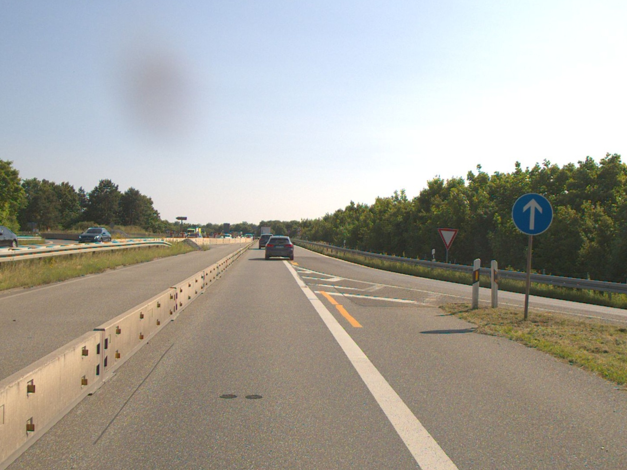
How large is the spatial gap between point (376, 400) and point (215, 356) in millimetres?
2865

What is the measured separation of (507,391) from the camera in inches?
283

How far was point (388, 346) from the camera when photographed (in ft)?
32.8

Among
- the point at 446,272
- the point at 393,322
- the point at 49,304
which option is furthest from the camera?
the point at 446,272

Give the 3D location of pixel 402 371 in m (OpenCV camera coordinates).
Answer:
(0.99, 1.46, 8.09)

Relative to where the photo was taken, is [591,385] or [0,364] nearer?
[591,385]

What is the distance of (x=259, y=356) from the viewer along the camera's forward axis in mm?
8908

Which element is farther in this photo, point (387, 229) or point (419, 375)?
point (387, 229)

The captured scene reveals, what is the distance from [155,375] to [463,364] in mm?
3625

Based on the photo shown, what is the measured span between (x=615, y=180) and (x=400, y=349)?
29.4 meters

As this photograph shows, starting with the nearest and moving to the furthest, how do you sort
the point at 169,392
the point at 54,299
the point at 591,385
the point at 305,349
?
1. the point at 169,392
2. the point at 591,385
3. the point at 305,349
4. the point at 54,299

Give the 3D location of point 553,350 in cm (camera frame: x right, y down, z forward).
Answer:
(322, 148, 975)

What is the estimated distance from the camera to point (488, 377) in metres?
7.88

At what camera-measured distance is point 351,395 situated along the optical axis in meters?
6.85

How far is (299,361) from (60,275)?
15.5 metres

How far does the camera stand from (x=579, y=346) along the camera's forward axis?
10011 millimetres

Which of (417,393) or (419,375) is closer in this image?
(417,393)

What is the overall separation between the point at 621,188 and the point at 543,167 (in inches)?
245

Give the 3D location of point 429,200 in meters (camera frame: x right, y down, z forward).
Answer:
(8.39, -2.41, 52.27)

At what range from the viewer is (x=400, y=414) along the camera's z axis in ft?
20.4

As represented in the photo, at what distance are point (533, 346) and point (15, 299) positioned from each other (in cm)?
1110

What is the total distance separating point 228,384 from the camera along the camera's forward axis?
733cm

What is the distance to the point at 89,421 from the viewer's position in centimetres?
587
